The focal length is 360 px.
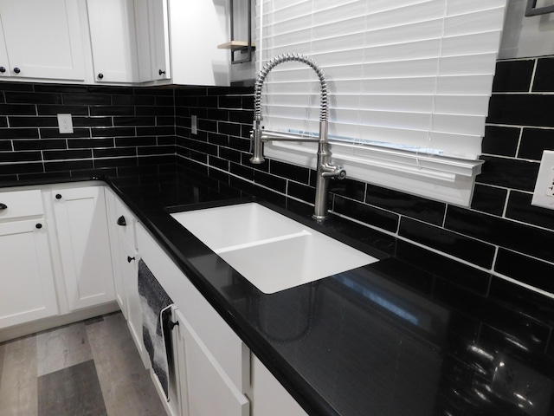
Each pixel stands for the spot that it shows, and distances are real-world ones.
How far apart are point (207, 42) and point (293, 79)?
578mm

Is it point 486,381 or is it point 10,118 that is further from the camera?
point 10,118

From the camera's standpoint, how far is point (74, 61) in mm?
2010

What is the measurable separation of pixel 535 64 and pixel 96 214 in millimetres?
2136

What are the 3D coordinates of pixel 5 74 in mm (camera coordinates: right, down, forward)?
(-1393, -686, 1852)

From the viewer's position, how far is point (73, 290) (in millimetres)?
2188

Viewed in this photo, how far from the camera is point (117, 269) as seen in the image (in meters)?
2.18

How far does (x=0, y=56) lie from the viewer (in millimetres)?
1828

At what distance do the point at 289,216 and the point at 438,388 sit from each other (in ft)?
2.99

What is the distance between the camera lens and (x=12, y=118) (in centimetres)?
213

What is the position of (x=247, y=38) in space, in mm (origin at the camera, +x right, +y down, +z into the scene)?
(-143, -812, 1731)

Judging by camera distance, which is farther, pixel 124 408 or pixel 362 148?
pixel 124 408

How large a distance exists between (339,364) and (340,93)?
2.98 feet

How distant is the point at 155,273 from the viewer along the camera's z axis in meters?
1.34

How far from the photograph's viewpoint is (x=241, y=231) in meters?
1.49

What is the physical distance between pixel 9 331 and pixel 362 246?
2.17m

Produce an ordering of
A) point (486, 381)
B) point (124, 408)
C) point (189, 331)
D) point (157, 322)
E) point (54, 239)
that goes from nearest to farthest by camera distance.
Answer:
point (486, 381) → point (189, 331) → point (157, 322) → point (124, 408) → point (54, 239)

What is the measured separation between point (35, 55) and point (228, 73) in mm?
1044

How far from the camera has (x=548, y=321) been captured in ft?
2.41

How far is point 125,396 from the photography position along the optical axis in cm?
172

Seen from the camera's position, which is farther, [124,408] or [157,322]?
[124,408]

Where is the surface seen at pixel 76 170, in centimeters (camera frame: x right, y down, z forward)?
(-130, -24, 233)

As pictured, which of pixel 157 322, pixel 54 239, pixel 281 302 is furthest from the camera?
pixel 54 239
